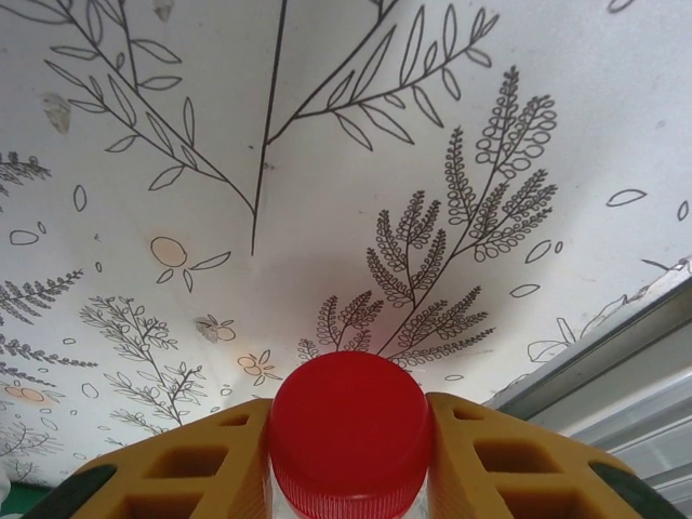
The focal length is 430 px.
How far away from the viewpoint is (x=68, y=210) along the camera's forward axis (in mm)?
84

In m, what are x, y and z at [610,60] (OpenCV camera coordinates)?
(0.034, -0.026, 0.054)

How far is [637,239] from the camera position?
2.84 inches

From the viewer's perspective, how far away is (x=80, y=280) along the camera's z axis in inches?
3.92

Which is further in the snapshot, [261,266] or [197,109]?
[261,266]

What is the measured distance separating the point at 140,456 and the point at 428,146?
66mm

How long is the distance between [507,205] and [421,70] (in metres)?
0.027

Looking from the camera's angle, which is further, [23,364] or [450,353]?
[23,364]

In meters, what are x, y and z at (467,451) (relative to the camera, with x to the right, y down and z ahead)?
(0.020, 0.030, 0.067)

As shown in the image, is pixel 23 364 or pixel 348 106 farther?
pixel 23 364

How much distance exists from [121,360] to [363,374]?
3.13 inches

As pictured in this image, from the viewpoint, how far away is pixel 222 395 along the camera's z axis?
0.130 meters

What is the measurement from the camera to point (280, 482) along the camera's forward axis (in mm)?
78

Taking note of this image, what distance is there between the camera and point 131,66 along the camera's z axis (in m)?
0.062

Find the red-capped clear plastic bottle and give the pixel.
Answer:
[351,460]

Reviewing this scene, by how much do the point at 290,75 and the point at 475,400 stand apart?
0.094m

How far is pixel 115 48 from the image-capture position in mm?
61

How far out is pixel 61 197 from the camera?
3.23 inches
